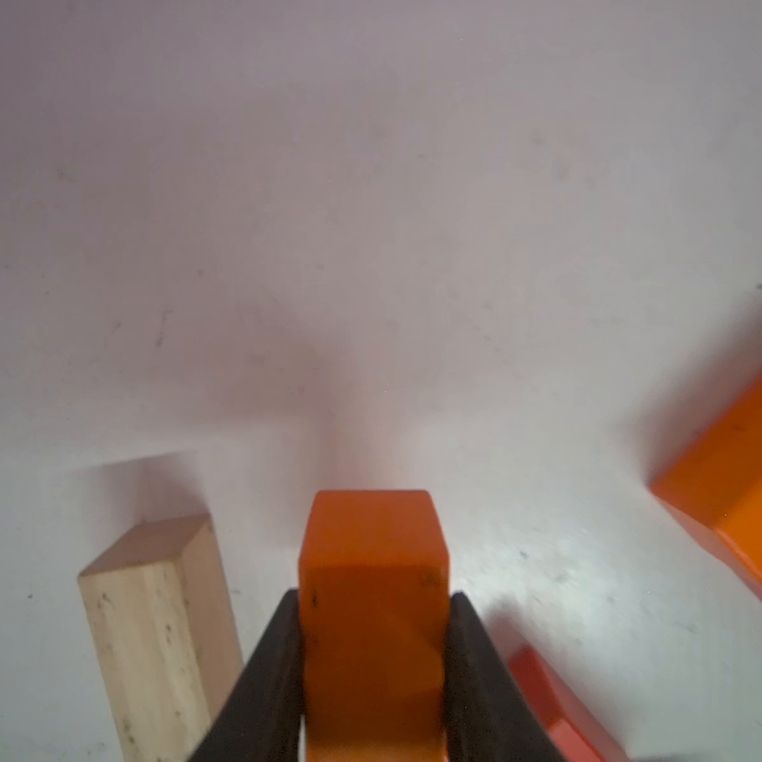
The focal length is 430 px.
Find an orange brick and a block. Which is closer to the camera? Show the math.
Orange brick: pixel (373, 559), depth ~ 7.6 cm
Block: pixel (157, 601), depth ~ 12.1 cm
Depths: 7.6 < 12.1
Closer to the camera: orange brick
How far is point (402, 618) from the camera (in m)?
0.076
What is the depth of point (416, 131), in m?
0.135
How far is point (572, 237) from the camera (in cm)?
13.7
